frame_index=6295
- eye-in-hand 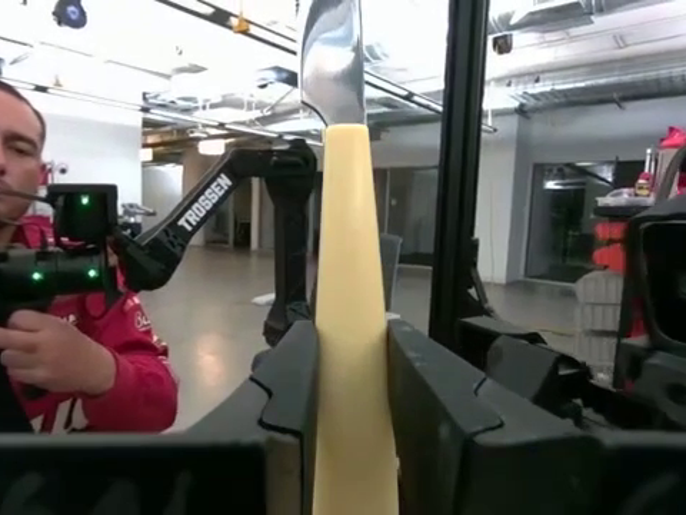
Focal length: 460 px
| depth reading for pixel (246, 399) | 6.7 centimeters |
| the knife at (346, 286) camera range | 11.3 centimeters |
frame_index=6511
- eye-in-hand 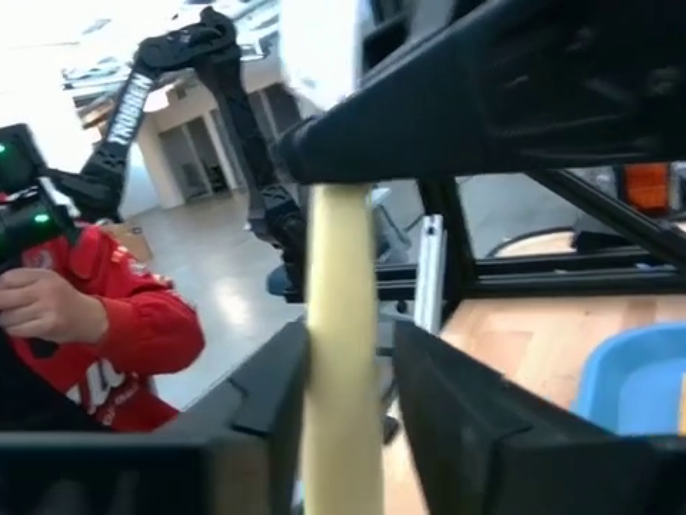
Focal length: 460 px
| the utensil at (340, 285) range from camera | 10.5 centimeters |
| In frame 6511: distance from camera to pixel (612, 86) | 10.6 centimeters |
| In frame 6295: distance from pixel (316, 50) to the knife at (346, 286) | 8.6 centimeters |
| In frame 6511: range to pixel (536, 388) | 38.2 centimeters |
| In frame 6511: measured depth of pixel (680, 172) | 192.1 centimeters |
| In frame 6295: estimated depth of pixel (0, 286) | 41.3 centimeters |
